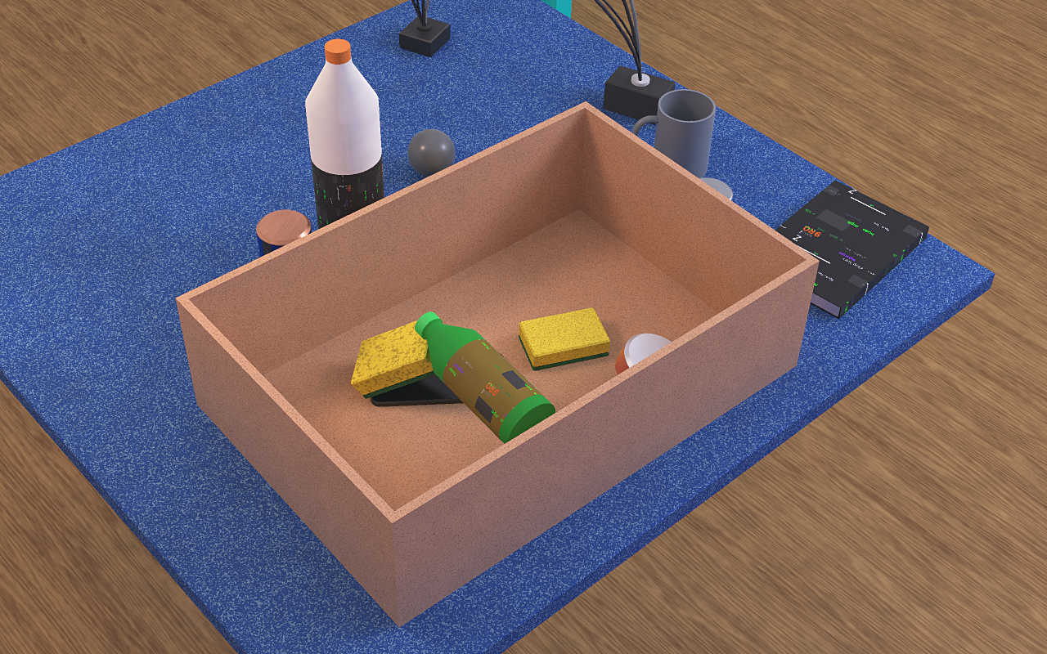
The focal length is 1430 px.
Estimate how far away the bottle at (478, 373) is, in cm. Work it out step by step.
Real span ≈ 6.5 cm
Edges: (457, 395), (499, 353)
Span in pixels = √((499 − 457)² + (395 − 353)²) = 59 px
Distance = focal length × real span ÷ span in pixels = 1430 × 6.5 ÷ 59 = 157.5 cm
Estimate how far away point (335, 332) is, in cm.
175.3
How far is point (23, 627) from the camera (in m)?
2.546
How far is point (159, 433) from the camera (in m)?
1.642
